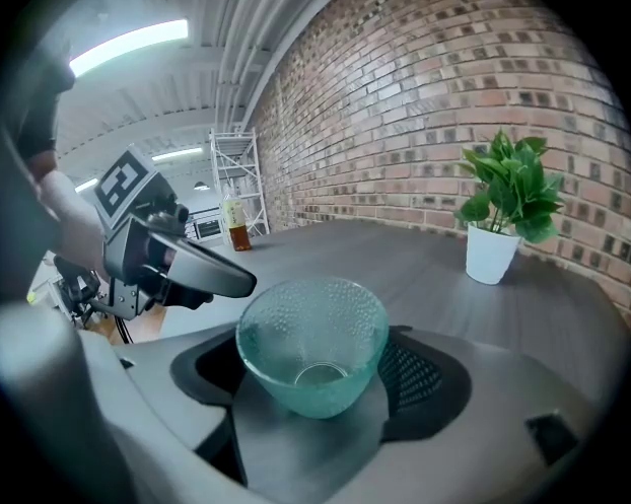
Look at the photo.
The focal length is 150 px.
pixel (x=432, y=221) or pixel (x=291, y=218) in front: Pixel (x=432, y=221)
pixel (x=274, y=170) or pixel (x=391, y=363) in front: Pixel (x=391, y=363)
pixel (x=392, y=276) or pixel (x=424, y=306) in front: Pixel (x=424, y=306)
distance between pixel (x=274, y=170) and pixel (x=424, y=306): 182cm
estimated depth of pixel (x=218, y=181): 166cm
